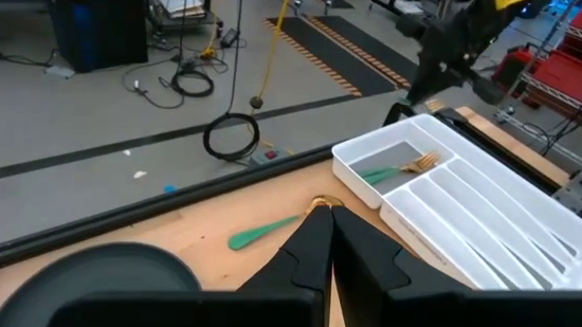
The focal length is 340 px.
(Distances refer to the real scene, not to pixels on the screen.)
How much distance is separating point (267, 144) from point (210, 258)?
1566 mm

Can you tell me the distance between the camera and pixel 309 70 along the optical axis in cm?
279.3

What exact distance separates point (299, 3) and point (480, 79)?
3684 mm

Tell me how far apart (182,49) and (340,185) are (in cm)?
240.9

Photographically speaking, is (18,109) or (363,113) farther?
(363,113)

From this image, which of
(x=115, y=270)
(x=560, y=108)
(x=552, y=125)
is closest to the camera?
(x=115, y=270)

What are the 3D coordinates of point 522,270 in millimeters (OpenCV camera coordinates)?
(351, 162, 510)

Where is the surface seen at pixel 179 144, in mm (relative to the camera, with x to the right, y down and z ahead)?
(-602, -103, 1856)

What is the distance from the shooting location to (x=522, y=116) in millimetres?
2737

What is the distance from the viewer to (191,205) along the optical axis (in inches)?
19.64

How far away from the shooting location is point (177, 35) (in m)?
2.733

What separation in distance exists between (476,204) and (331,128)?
1.679 metres

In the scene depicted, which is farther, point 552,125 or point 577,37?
point 552,125

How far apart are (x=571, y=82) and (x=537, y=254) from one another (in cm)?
217.4

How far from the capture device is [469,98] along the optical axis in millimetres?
3030

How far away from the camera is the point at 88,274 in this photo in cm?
37.9

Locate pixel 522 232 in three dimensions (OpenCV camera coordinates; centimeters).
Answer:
(38.9, 11.6, 56.5)

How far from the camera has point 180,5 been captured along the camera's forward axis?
2621mm

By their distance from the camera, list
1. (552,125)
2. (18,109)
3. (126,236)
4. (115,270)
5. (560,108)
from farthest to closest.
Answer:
(552,125) > (560,108) > (18,109) > (126,236) > (115,270)

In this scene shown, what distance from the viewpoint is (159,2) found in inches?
102.96

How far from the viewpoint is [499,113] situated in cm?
262.1

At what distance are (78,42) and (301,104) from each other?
141.7cm

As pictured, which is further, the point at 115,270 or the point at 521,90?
the point at 521,90
